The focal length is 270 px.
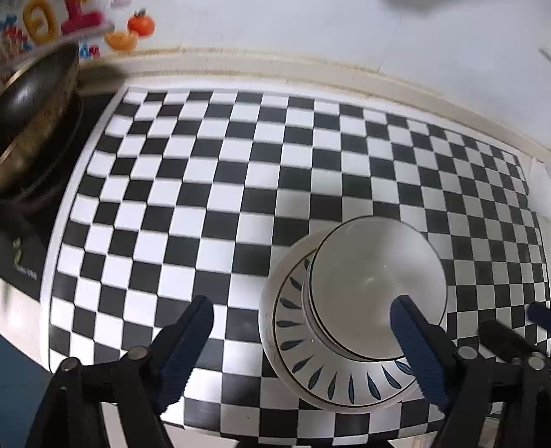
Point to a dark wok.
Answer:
(16, 125)

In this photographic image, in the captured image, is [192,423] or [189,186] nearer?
[192,423]

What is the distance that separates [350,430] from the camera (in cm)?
22.2

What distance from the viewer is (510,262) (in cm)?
30.5

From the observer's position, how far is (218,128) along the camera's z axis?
36.2 cm

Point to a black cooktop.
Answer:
[25, 243]

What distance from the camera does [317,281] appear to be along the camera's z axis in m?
0.17

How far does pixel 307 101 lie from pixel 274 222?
8.59 inches

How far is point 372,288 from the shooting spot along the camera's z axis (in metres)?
0.17

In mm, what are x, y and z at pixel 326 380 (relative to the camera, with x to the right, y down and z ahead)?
(47, 153, 223)

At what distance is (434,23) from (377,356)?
1.422ft

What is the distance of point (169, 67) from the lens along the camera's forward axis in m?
0.40

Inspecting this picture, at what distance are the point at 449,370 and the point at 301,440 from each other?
249 mm

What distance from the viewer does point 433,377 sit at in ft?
0.22

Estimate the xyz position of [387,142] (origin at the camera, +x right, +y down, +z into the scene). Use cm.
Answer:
(17.2, -12.8, 37.1)

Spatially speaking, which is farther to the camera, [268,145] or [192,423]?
[268,145]

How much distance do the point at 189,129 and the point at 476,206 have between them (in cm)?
46.7

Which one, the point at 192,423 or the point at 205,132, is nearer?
the point at 192,423

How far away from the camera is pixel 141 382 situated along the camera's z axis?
0.208ft
